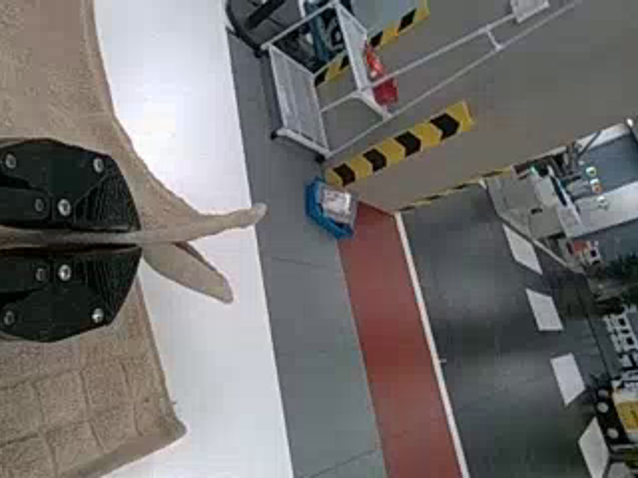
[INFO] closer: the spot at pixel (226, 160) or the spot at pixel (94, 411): spot at pixel (94, 411)
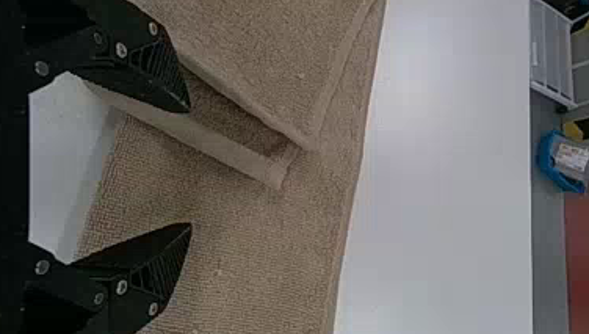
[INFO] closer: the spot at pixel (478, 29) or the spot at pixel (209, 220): spot at pixel (209, 220)
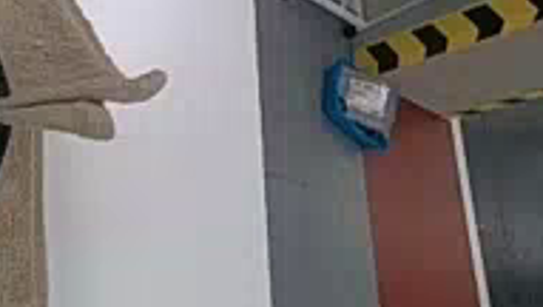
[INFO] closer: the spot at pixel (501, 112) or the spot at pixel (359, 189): spot at pixel (359, 189)
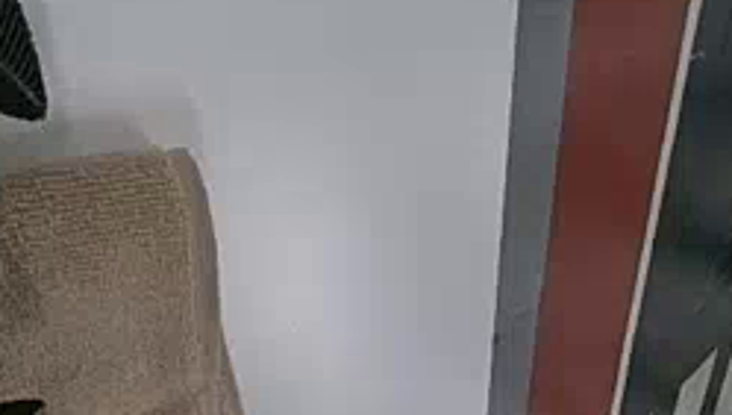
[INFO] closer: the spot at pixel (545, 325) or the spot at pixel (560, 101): spot at pixel (560, 101)
